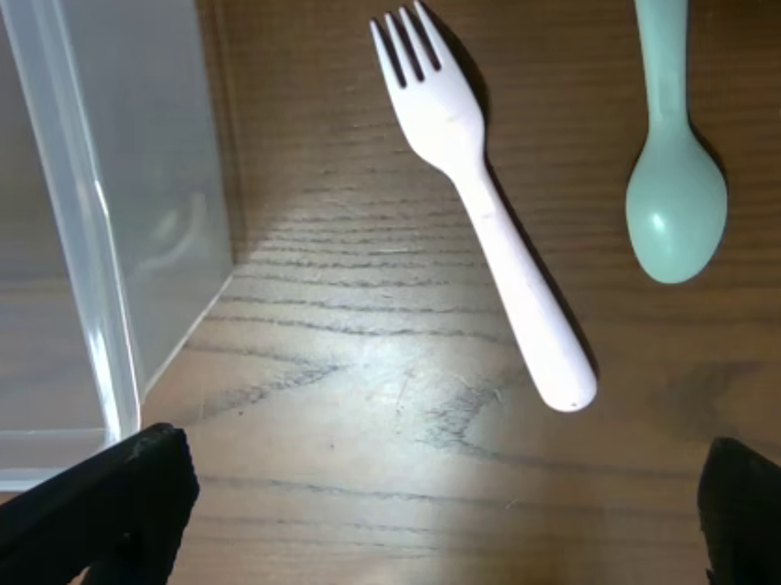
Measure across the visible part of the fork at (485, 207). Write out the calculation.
True span ≈ 15.6 cm
Edges: (388, 13), (584, 404)
Span in the image = √((584 − 388)² + (404 − 13)²) = 437 px
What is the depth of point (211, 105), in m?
0.207
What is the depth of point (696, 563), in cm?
26.2
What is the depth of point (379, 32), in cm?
19.4
